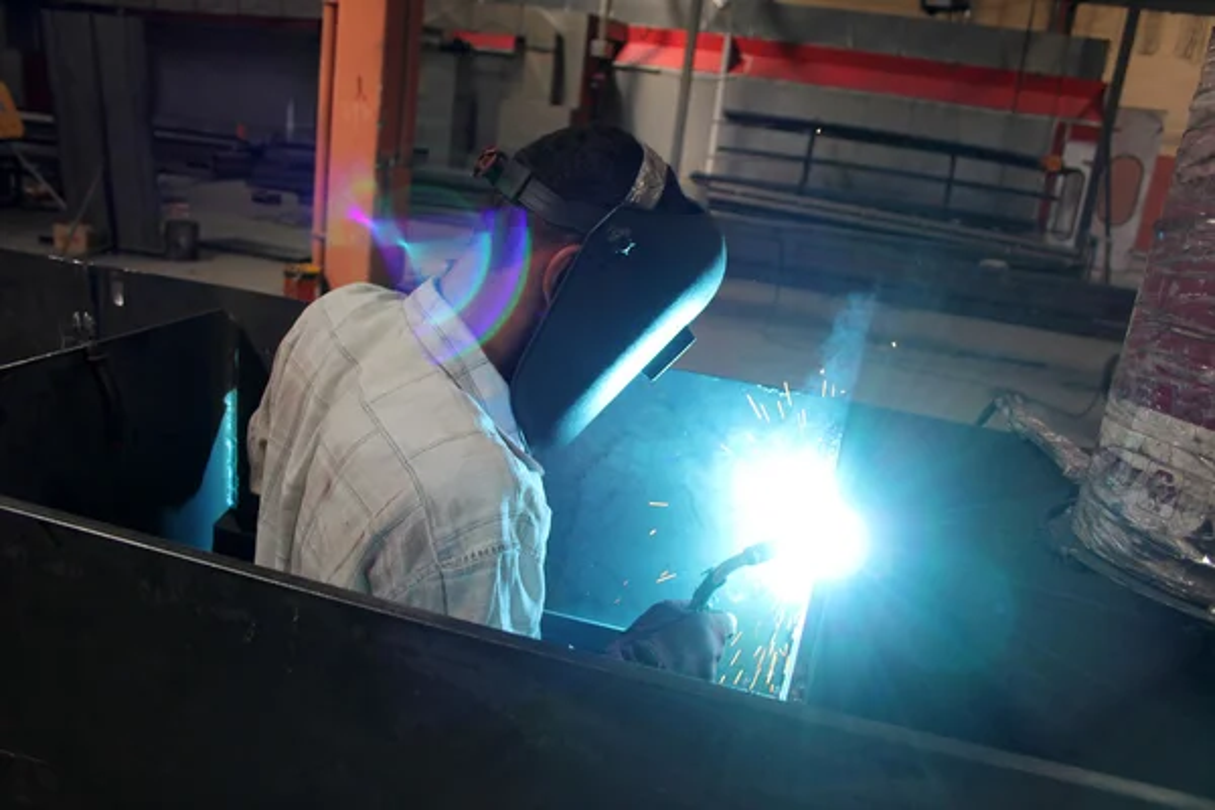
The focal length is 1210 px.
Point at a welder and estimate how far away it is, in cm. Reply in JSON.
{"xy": [484, 393], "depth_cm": 121.2}
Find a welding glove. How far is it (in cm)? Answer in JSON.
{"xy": [677, 638], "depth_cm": 133.7}
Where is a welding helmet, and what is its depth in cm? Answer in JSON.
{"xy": [610, 292], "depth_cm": 122.3}
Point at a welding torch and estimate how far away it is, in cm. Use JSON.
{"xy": [727, 570], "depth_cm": 143.6}
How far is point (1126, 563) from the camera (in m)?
1.205
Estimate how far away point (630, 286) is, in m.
1.235
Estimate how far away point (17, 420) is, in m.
1.344
